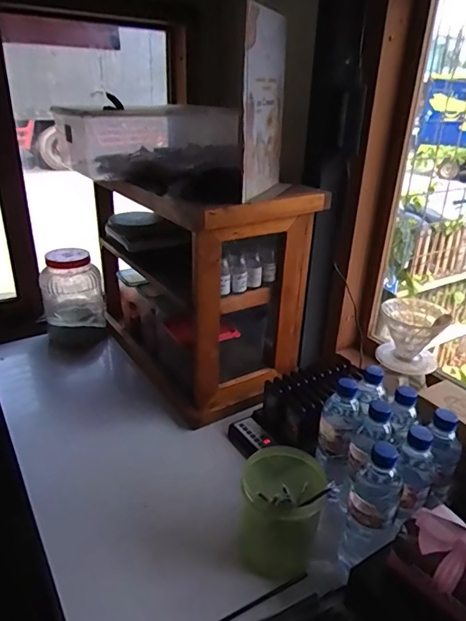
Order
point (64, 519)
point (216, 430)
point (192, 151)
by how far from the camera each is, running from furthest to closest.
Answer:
point (192, 151)
point (216, 430)
point (64, 519)

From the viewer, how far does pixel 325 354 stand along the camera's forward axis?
1.145 metres

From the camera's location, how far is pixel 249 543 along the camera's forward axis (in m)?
0.657

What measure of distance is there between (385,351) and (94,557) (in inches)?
23.18

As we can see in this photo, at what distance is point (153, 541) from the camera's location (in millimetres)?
705

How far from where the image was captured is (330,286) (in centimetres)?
108.0

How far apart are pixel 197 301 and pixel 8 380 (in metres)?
0.514

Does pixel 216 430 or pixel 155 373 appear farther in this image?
pixel 155 373

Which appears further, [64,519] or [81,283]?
[81,283]

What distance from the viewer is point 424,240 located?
2131 mm

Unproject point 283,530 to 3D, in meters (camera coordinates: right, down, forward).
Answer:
(0.073, 0.316, 0.650)

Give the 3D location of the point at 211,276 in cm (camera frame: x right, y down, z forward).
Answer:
(-3.9, -6.1, 82.2)

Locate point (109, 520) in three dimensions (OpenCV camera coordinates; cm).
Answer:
(-20.1, 34.3, 74.0)

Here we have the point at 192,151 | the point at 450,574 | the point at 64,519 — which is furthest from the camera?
the point at 192,151

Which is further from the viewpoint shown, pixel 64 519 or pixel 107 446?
pixel 107 446

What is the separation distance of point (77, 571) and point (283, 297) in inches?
23.63

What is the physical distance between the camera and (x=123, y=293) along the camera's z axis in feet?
4.110

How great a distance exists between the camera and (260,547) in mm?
652

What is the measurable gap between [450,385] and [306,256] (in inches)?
14.21

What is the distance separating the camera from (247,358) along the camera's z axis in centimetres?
106.1

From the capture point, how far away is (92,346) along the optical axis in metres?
1.204

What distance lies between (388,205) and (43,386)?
877 millimetres

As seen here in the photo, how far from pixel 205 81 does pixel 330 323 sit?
2.385 feet
